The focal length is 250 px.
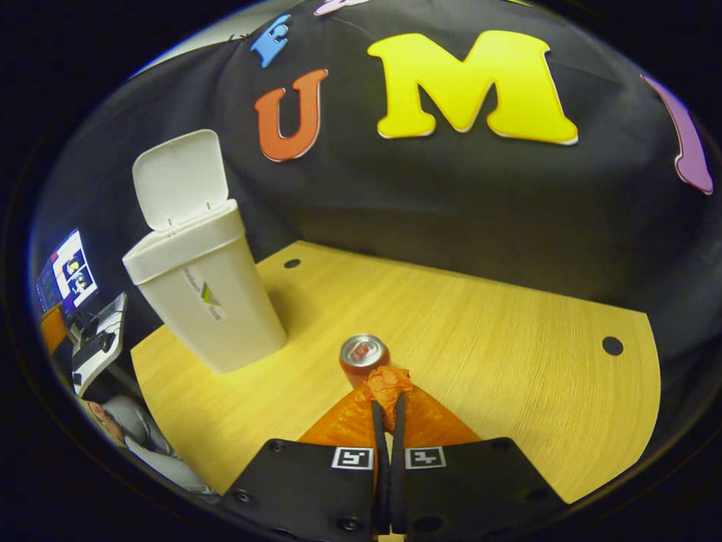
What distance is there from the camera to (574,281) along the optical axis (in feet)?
1.13

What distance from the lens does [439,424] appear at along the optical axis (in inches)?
3.28

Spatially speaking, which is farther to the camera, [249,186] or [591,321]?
[249,186]

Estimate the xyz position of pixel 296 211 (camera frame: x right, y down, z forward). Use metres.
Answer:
(-0.177, -0.183, 0.621)

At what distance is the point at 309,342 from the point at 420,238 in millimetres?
324

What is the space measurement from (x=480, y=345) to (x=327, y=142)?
1.765 ft

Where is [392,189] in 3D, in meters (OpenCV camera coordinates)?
(0.059, -0.181, 0.443)

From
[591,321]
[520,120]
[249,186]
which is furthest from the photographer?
[249,186]

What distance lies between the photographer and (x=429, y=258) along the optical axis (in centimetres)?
52.9

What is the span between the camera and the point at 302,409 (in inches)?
11.19

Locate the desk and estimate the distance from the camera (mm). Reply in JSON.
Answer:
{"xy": [509, 339], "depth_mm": 335}

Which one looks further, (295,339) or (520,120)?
(295,339)

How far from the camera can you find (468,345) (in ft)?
1.14

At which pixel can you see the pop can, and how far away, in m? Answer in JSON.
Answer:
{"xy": [363, 355], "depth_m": 0.244}

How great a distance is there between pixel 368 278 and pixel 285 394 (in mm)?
340

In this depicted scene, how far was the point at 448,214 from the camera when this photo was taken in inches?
16.38

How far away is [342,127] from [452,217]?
0.30 m

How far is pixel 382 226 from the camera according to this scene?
0.53 meters

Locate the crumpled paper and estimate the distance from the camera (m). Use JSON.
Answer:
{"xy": [389, 380], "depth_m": 0.124}

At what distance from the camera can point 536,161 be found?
0.26 metres
